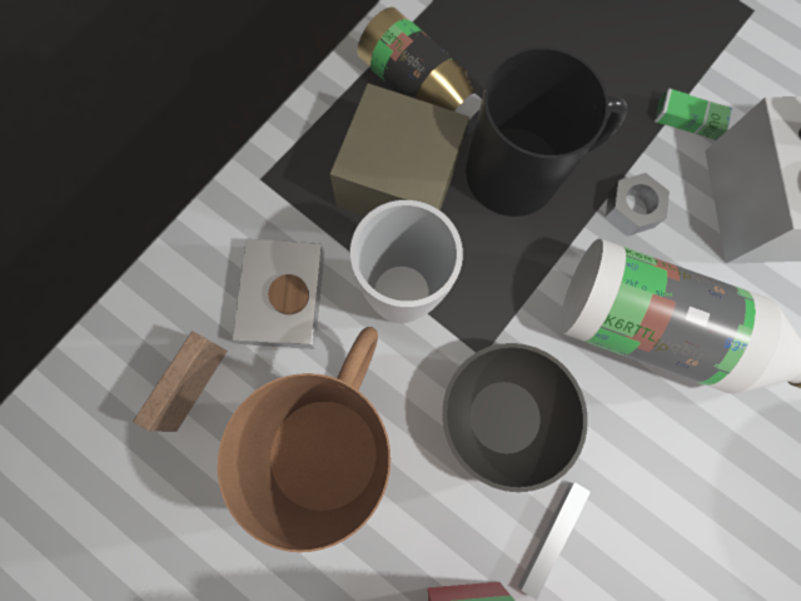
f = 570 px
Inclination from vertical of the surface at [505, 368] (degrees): 41°
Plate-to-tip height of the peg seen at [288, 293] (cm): 0.8 centimeters
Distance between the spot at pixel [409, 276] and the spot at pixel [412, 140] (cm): 9.6 centimeters
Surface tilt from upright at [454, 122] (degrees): 90°
